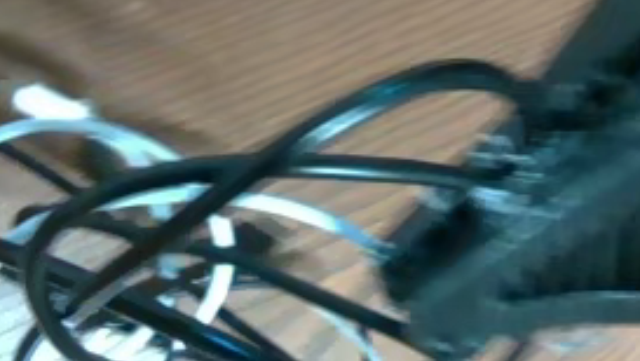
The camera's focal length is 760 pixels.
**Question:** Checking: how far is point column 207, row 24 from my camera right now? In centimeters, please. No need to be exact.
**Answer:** Around 28cm.

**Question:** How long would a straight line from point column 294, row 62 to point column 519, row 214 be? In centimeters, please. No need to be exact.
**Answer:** Around 20cm.

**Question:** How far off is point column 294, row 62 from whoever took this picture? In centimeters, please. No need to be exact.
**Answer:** Around 30cm.

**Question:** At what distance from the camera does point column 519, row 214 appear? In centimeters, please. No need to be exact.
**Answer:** Around 11cm.

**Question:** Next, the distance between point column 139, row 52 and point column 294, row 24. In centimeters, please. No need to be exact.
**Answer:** Around 6cm.

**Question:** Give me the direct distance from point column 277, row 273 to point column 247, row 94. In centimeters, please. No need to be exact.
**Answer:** Around 7cm.

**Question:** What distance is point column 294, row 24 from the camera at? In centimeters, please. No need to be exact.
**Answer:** Around 30cm.

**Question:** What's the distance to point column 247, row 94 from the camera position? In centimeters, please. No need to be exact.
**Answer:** Around 29cm.

